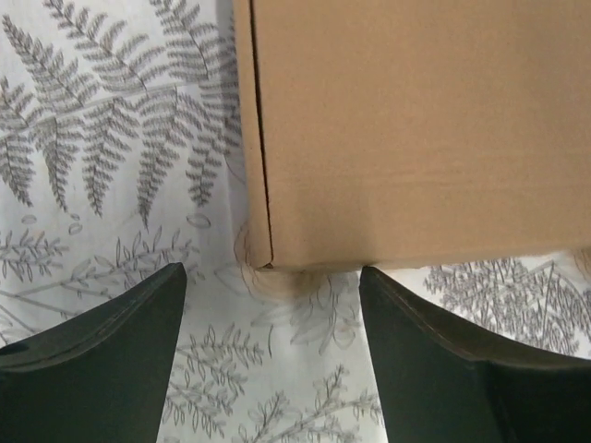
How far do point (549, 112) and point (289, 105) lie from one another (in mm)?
95

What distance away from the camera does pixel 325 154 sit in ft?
0.442

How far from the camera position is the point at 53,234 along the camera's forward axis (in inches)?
5.68

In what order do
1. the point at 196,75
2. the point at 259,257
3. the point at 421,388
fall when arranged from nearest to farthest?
the point at 421,388
the point at 259,257
the point at 196,75

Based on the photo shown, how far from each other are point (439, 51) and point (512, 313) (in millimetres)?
114

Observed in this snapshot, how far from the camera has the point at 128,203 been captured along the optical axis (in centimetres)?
15.0

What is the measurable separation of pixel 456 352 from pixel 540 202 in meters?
0.094

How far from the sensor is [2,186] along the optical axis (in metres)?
0.142

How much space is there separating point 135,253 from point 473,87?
138 millimetres

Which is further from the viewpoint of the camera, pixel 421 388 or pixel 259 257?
pixel 259 257

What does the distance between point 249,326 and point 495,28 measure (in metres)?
0.145

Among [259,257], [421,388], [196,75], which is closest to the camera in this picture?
[421,388]

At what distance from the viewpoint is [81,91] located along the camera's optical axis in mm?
149

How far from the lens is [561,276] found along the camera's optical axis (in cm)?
18.0

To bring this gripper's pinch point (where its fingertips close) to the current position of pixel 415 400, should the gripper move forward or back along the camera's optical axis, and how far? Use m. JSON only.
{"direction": "back", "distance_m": 0.054}

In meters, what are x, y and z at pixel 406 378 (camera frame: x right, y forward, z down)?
(0.028, 0.100, 0.040)

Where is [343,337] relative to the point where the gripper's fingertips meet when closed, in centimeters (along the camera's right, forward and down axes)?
(2.7, 1.2, 2.6)

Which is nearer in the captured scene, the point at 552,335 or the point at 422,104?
the point at 422,104

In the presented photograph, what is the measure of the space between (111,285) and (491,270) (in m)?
0.157

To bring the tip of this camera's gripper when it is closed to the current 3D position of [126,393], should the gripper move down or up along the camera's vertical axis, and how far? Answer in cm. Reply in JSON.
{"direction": "down", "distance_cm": 2.1}

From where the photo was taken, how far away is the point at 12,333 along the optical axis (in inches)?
5.50

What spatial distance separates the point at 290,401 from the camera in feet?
0.510

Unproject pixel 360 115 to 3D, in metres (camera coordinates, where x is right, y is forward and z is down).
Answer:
(0.022, 0.137, -0.036)

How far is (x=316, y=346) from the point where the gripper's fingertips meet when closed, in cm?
3.5

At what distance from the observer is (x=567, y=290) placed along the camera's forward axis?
180mm

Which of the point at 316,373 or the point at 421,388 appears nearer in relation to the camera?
the point at 421,388

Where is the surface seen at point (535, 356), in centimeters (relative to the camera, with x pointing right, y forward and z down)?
(4.2, 7.1, 2.4)
